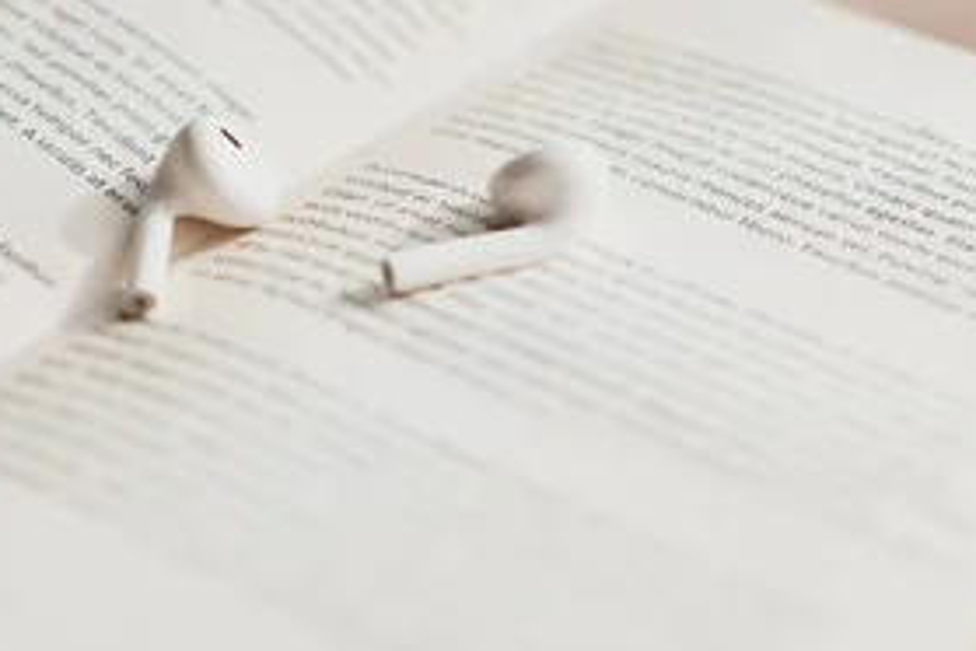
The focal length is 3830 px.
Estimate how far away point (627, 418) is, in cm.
54.5
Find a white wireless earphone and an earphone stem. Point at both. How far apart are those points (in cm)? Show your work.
White wireless earphone: pixel (519, 197), depth ≈ 58.9 cm
Earphone stem: pixel (470, 257), depth ≈ 57.6 cm
Difference across the image ≈ 1.2 cm
Depth difference = 58.9 - 57.6 = 1.3 cm
Distance = √(difference across the image² + depth difference²) = √(1.2² + 1.3²) = 1.8 cm
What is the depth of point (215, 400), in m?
0.548
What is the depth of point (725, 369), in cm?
55.6
